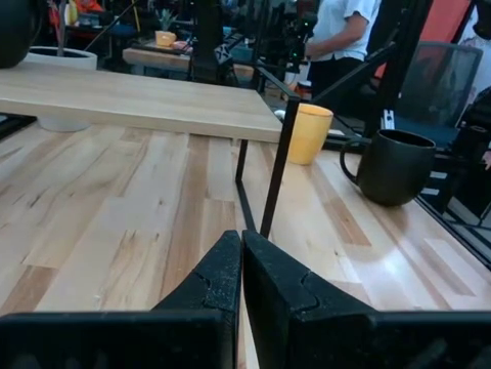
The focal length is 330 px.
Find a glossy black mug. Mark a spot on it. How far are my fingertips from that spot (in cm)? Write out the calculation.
Where the fingertips would meet: at (240, 245), depth ≈ 11.0 cm
Glossy black mug: at (396, 164), depth ≈ 50.7 cm
Forward = object depth - fingertip depth = 50.7 - 11.0 = 39.7 cm
Right of the fingertips ≈ 27.8 cm
Down from the fingertips ≈ -5.5 cm
Distance = √(forward² + right² + down²) = √(39.7² + 27.8² + (-5.5)²) = 48.8 cm
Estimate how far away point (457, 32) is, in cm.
241.6
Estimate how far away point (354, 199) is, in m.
0.555
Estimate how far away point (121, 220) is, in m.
0.406
